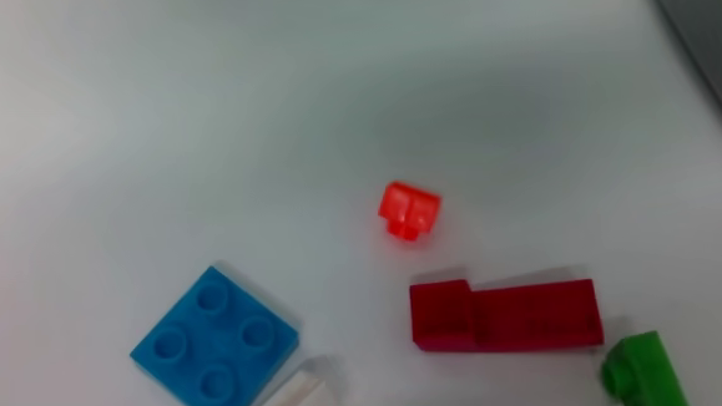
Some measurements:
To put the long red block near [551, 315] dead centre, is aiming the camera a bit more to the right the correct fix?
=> Yes
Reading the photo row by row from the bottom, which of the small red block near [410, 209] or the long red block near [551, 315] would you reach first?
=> The long red block
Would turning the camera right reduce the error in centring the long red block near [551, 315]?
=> Yes
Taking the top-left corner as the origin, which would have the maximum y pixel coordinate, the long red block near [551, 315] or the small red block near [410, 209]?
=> The long red block
